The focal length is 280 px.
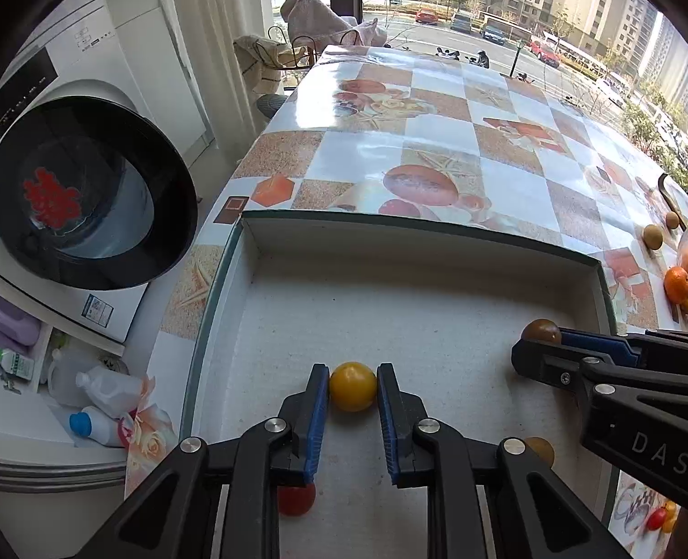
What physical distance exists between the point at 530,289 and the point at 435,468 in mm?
132

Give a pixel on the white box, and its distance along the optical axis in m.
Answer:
[419,224], 0.130 m

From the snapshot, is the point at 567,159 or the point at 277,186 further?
the point at 567,159

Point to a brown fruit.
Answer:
[540, 451]

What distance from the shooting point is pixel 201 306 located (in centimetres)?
15.1

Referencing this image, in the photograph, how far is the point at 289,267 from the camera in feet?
0.508

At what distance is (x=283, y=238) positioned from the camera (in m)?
0.146

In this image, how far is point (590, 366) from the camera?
0.068 meters

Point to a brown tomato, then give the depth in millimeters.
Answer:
[540,330], 113 millimeters

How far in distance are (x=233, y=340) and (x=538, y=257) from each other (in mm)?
171

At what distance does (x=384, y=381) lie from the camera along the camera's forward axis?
102 mm

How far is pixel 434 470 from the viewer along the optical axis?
5.8cm

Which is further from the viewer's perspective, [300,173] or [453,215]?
[300,173]

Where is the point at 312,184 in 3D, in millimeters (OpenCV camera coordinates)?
(-22, -67, 189)

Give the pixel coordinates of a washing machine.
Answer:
[88, 194]

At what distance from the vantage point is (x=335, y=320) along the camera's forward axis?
14.0 centimetres

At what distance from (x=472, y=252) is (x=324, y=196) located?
10.1 cm

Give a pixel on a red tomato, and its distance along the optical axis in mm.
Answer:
(297,499), 87 mm

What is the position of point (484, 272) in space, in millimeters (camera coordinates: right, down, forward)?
(80, -5, 146)

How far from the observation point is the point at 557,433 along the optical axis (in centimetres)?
10.4

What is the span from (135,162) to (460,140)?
0.423m

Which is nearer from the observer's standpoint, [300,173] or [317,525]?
[317,525]

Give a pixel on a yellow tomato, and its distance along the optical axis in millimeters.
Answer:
[353, 389], 106 millimeters
